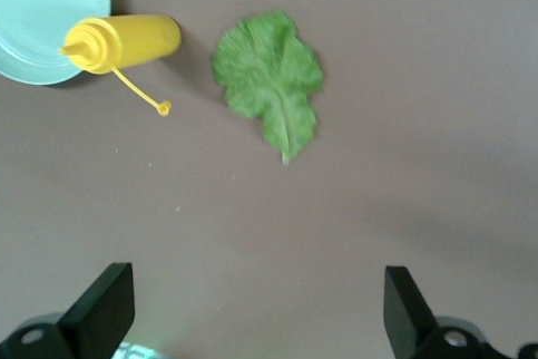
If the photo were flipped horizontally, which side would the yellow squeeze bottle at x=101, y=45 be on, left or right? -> Right.
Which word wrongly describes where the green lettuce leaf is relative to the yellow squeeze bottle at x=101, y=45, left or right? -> Left.
